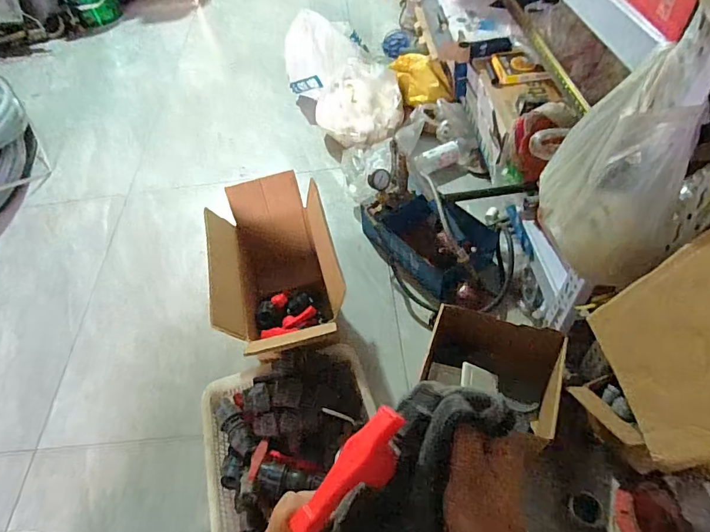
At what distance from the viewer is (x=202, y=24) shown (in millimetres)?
2371

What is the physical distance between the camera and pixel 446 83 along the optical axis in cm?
141.3

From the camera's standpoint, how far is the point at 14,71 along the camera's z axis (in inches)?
83.88

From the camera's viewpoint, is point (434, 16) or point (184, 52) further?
point (184, 52)

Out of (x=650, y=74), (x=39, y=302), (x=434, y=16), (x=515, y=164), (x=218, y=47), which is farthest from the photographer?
(x=218, y=47)

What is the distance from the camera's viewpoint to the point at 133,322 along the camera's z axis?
109.9 cm

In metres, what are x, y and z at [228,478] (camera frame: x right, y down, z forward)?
(-0.222, 0.373, 0.758)

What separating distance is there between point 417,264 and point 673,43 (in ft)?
2.198

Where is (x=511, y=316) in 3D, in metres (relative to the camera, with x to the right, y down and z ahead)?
(0.361, 0.118, 1.035)

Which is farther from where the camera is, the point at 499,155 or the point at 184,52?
the point at 184,52

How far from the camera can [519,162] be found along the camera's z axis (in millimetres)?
1014

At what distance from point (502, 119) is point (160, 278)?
97.3cm

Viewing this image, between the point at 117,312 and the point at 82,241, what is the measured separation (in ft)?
1.072

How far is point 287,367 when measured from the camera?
2.680 feet

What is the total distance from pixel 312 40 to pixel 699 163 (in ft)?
4.025

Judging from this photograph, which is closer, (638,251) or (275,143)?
(638,251)

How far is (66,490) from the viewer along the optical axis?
0.842m

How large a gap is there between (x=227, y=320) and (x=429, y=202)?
20.81 inches

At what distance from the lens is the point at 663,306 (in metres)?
0.530

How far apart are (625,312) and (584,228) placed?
12.6 centimetres

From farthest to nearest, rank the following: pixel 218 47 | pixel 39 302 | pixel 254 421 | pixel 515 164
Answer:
pixel 218 47
pixel 39 302
pixel 515 164
pixel 254 421

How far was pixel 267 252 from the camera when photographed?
1057 millimetres

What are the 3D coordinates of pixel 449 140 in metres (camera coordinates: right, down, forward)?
(0.291, -0.392, 1.379)
